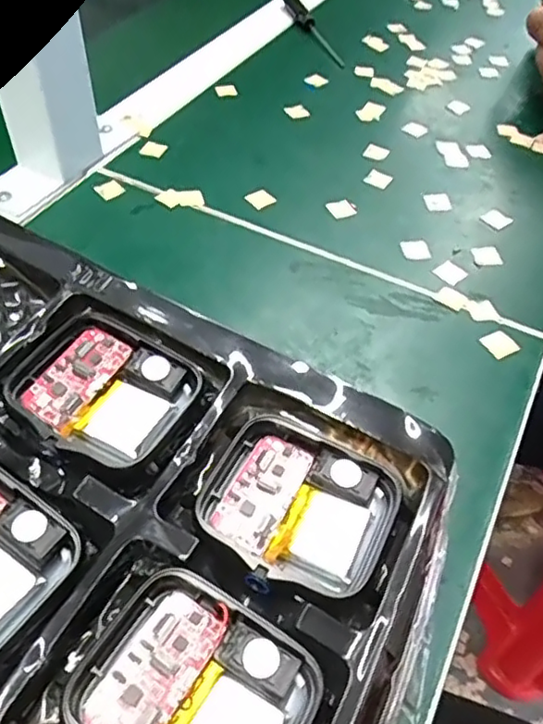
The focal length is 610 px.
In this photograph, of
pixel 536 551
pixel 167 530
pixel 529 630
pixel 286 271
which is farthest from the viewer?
pixel 536 551

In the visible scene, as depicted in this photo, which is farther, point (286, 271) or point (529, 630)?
point (529, 630)

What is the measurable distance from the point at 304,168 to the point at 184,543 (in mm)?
337

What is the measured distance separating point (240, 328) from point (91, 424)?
0.577 feet

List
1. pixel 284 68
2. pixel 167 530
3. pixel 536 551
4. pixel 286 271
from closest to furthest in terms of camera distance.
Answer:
pixel 167 530
pixel 286 271
pixel 284 68
pixel 536 551

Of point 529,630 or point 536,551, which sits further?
point 536,551

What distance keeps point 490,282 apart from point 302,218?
0.12 metres

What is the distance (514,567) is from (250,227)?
886 mm

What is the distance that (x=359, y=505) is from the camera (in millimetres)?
147

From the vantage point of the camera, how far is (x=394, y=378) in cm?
30.3

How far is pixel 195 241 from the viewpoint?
1.198ft

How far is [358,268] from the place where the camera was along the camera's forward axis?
1.164 ft

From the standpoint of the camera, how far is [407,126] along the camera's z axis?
18.34 inches

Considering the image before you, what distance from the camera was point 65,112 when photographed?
1.223 ft

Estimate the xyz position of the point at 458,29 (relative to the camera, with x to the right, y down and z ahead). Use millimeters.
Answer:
(180, -320, 597)

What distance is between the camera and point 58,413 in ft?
0.50

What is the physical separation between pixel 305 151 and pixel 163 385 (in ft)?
1.04

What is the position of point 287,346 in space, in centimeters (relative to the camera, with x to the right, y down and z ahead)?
(0.8, -0.8, 31.4)

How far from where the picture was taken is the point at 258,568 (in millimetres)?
131

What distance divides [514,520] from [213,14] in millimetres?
1611

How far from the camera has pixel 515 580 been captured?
40.29 inches

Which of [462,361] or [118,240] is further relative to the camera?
[118,240]

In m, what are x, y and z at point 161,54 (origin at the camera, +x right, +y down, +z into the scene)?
(-0.333, -0.931, 1.865)
